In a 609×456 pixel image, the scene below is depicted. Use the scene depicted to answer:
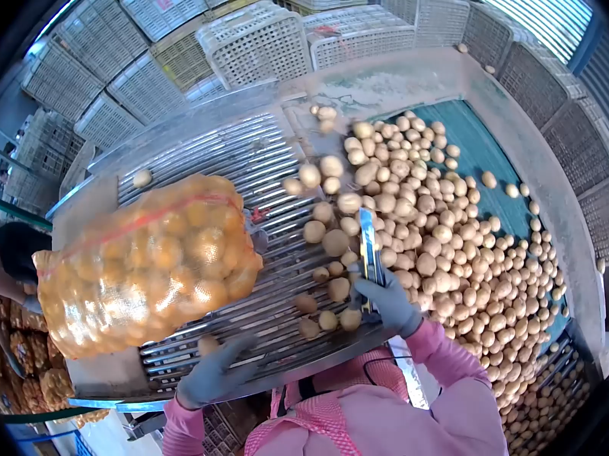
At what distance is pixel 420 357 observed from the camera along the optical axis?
1.032 feet

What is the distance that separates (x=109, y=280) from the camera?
324 mm

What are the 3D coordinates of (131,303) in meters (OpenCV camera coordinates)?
(-0.319, 0.135, 0.329)

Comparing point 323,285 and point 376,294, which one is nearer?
point 376,294

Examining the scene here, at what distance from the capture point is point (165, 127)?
2.020 feet

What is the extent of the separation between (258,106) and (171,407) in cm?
83.4

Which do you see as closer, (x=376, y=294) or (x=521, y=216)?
(x=376, y=294)

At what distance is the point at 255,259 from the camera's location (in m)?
0.440

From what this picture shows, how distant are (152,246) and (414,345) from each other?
0.473 m

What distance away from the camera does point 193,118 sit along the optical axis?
0.630 meters

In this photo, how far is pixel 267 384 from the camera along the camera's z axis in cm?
36.6

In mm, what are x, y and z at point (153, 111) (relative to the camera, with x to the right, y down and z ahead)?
(-830, -639, 974)

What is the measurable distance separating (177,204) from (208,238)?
10.3 centimetres

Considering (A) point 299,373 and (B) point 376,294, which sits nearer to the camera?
(B) point 376,294

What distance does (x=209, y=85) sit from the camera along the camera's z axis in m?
0.962

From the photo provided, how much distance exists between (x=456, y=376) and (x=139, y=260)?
0.572 metres

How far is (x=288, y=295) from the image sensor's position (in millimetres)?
551

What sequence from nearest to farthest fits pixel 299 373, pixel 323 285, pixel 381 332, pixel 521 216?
pixel 299 373 → pixel 381 332 → pixel 323 285 → pixel 521 216

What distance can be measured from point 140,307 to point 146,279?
0.204 ft

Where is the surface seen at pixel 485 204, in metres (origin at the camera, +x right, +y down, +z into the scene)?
(0.681, -0.094, 0.691)

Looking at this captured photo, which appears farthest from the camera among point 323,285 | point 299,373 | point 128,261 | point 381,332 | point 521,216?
point 521,216

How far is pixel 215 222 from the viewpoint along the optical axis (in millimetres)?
386

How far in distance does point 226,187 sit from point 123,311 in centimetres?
32.9
